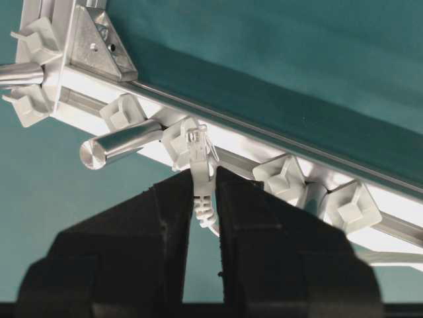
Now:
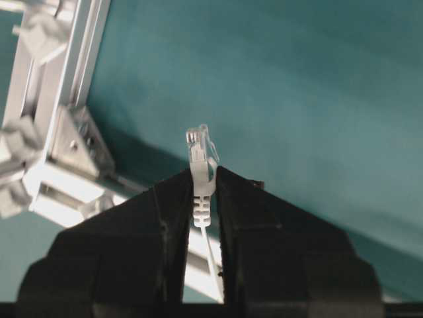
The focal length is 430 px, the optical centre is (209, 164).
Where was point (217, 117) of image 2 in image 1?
[244, 13]
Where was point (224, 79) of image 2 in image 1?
out of view
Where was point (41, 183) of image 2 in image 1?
[62, 88]
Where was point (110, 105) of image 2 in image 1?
[131, 9]
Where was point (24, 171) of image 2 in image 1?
[44, 75]
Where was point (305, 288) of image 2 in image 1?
on the gripper
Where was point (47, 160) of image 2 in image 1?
[67, 64]
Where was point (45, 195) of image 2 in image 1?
[67, 101]
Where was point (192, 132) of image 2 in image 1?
moved
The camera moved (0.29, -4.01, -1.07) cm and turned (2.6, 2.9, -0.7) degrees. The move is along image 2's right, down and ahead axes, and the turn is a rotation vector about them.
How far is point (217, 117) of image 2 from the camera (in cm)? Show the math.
In image 1: (244, 13)
Lens distortion: small
With the camera's turn undone = (244, 13) rotated by (-2.6, -2.9, 0.7) degrees = (223, 35)
Shift in y = 35 - 117 = -82 px
Pixels from centre = 35 - 164 = -129 px
Depth = (focal length * move down - pixels from centre * move ahead) / shift = (430 * (-4.01) - (-129) * (-1.07)) / (-82) = (-1724.3 - 138.03) / (-82) = -1862.33 / (-82) = 22.7 cm
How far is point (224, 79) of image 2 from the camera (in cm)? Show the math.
In image 1: out of view, so can't triangulate
Depth by eye ~ 22.3 cm
